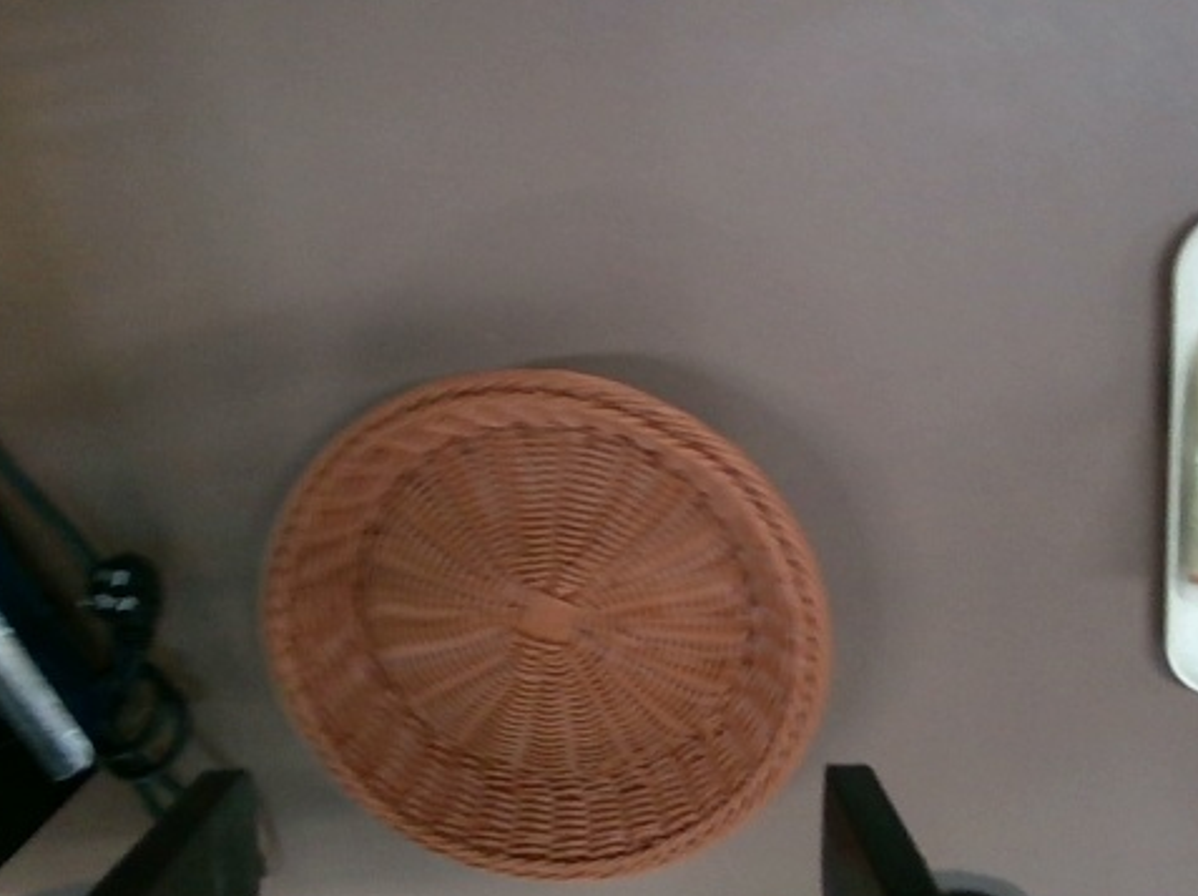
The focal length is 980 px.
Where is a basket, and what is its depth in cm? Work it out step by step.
Location: (548, 623)
Endpoints: (264, 624), (827, 624)
Apparent size = 827 - 264 = 563 px
True size ~ 29.2 cm
Depth = focal length * true size / apparent size = 980 * 29.2 / 563 = 50.8 cm
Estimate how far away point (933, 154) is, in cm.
45.9
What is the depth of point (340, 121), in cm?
47.5
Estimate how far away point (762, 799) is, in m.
0.513
